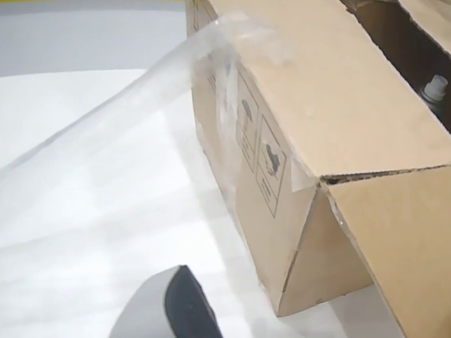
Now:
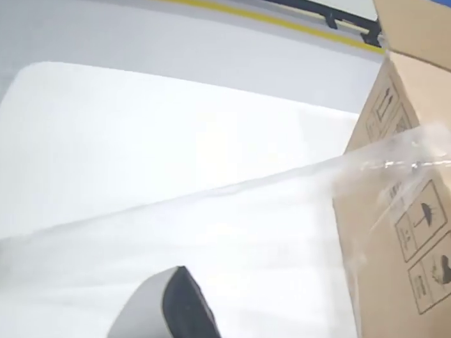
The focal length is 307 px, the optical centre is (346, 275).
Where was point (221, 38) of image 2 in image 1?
[102, 25]
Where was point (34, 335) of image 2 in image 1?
out of view
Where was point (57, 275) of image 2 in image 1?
out of view
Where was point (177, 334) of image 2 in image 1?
on the gripper
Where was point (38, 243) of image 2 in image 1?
out of view
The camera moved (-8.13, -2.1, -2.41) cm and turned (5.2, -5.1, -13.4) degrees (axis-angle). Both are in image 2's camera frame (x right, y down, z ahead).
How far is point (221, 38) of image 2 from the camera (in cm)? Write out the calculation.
In image 1: (102, 25)
Lens distortion: too large to triangulate
Depth: about 157.2 cm
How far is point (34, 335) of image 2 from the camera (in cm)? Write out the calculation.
In image 1: out of view, so can't triangulate
Depth: about 20.3 cm
